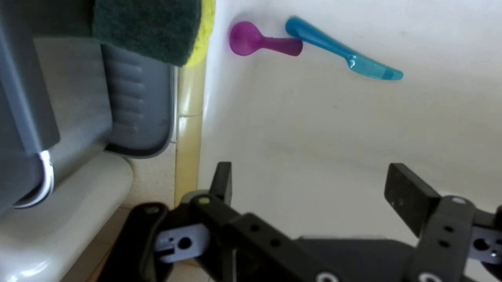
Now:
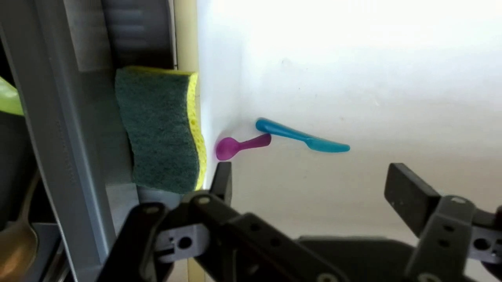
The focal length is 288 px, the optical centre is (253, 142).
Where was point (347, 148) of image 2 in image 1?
[399, 76]
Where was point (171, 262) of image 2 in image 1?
on the gripper
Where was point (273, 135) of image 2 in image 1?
[305, 43]
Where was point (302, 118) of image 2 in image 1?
[349, 25]
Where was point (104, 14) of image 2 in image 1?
out of view
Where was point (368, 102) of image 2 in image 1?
[446, 13]
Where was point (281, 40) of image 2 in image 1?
out of view
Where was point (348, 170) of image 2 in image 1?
[393, 106]
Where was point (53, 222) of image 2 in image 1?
out of view
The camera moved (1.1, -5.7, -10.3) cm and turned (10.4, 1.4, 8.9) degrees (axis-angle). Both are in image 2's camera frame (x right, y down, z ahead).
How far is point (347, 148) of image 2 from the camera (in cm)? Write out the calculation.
In image 1: (399, 76)
Lens distortion: small
Corrected for the turn = (399, 76) rotated by (-10.4, -1.4, -8.9) degrees = (379, 109)
Parallax in y = 109 - 148 = -39 px
Pixels from centre = 109 - 142 = -33 px
Depth = (focal length * move down - pixels from centre * move ahead) / parallax = (288 * (-5.7) - (-33) * (-10.3)) / (-39) = (-1641.6 - 339.9) / (-39) = -1981.5 / (-39) = 50.8 cm
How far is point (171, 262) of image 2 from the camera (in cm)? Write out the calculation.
In image 1: it moves with the camera, so can't triangulate
Depth ~ 11.4 cm
